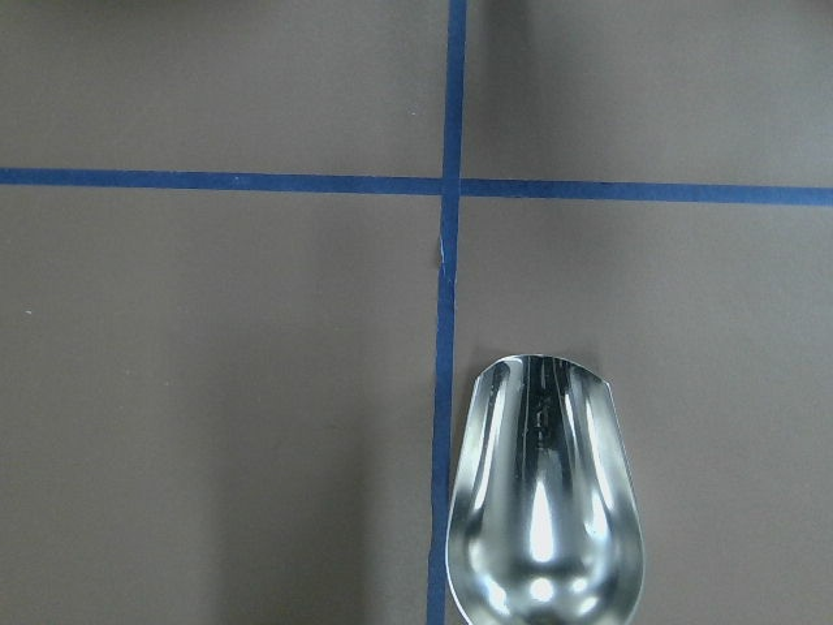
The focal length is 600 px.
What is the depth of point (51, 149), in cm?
34.8
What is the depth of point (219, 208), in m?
0.344
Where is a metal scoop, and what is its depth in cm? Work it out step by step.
Position in the image: (544, 534)
Opposite edges: (453, 490), (631, 490)
Apparent span = 631 − 453 = 178 px
True span ≈ 9.5 cm
Depth = focal length × true span / apparent span = 600 × 9.5 / 178 = 32.0 cm
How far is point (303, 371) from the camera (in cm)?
34.0
